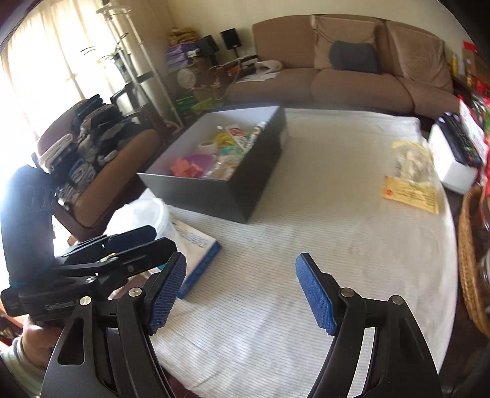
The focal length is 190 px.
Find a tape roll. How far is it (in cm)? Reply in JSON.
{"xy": [206, 148], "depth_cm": 54.2}
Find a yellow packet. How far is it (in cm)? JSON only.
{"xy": [395, 192], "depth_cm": 28.8}
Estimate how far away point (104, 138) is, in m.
0.868
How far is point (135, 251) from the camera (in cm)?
11.0
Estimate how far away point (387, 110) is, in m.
0.723
